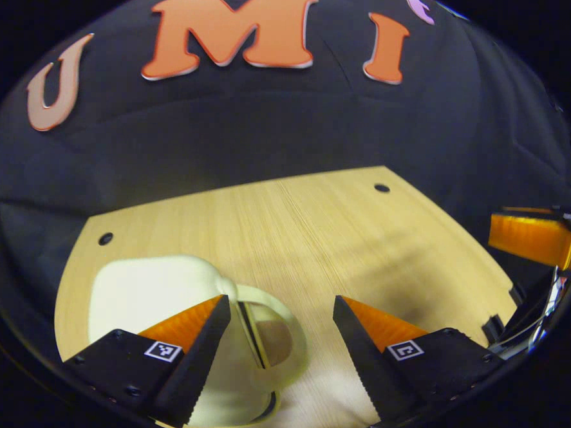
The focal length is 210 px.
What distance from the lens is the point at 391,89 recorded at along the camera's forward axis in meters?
0.494

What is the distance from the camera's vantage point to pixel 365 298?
0.316 meters

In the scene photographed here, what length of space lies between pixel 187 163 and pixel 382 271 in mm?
562

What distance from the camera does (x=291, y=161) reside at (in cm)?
59.4

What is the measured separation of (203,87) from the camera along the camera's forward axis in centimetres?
36.8

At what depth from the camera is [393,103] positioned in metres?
0.537

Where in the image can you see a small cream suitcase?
(152, 294)

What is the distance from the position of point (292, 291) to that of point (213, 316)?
247 mm

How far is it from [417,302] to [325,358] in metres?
0.206

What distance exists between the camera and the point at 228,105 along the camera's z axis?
1.373 ft

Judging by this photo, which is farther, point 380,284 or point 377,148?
point 377,148

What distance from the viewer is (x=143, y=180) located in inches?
19.15

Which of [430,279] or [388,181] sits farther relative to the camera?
[388,181]

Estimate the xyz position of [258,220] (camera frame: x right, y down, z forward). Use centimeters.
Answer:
(-6.5, 1.8, 49.4)

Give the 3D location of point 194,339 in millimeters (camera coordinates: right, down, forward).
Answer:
(-46, 74, 80)

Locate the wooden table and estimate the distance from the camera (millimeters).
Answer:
(333, 236), 445 millimeters

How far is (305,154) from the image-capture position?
1.936 feet

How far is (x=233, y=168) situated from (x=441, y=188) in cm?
98.2
